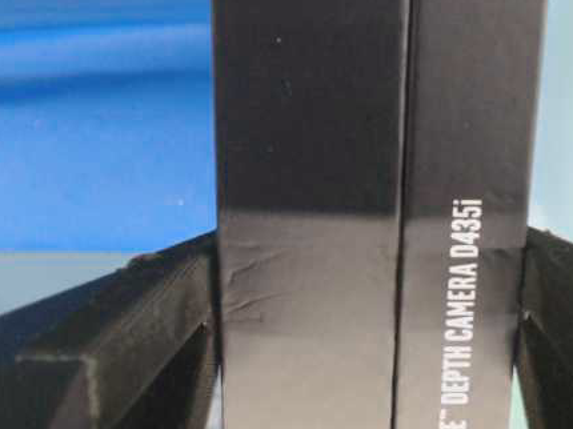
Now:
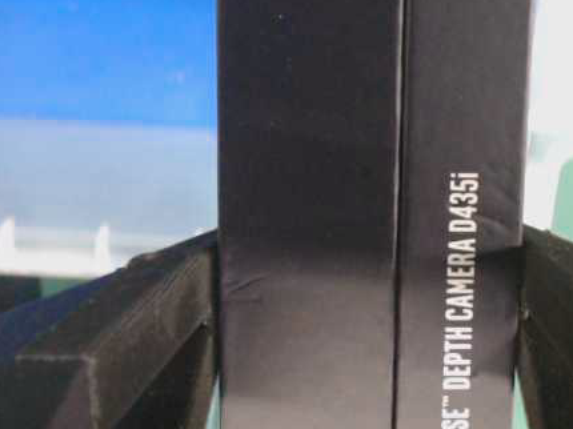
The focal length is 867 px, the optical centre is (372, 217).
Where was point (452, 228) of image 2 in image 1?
moved
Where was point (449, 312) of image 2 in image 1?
moved
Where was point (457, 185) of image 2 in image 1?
moved
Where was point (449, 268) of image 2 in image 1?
moved
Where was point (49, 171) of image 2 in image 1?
hidden
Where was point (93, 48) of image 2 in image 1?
[71, 173]
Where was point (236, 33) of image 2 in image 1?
moved
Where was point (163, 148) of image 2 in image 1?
hidden
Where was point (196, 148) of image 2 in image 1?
hidden
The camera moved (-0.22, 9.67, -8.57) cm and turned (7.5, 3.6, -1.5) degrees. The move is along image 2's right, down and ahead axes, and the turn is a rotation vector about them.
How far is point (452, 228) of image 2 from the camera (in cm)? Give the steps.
Same point in image 1: it moved, so can't triangulate
Estimated depth ≈ 13.3 cm
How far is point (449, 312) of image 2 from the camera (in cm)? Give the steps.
Same point in image 1: it moved, so can't triangulate
Estimated depth ≈ 13.7 cm
